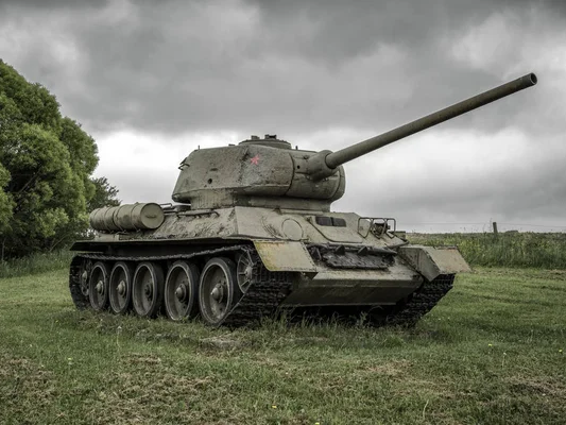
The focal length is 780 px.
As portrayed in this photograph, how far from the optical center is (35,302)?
18.1 m

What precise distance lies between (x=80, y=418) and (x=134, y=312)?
27.1 ft

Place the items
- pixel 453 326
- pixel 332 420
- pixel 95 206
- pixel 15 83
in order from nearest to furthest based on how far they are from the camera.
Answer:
pixel 332 420
pixel 453 326
pixel 15 83
pixel 95 206

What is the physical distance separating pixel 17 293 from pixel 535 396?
55.0 feet

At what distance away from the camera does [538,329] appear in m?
12.8

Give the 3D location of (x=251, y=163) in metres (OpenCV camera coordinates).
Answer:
(-0.53, -0.83, 13.05)

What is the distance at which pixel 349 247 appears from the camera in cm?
1214

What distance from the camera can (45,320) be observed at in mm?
13603

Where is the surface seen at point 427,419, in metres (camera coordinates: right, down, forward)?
(1.23, 1.77, 6.66)

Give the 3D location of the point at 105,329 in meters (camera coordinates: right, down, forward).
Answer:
(-2.74, 1.81, 12.04)

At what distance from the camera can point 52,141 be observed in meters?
28.3

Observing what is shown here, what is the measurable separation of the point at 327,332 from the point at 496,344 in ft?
7.66

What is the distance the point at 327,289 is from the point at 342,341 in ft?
3.82

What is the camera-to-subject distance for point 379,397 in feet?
23.7

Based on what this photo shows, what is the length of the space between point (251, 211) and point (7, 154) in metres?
18.0

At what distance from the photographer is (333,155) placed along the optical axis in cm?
1293

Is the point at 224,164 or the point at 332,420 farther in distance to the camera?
the point at 224,164

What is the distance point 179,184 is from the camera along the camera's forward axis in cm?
1443

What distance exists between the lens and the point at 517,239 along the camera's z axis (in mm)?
25917

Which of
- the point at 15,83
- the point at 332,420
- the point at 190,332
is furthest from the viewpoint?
the point at 15,83

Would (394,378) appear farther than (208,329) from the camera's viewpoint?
No

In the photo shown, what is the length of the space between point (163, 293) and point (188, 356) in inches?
195

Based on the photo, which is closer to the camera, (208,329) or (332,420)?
(332,420)
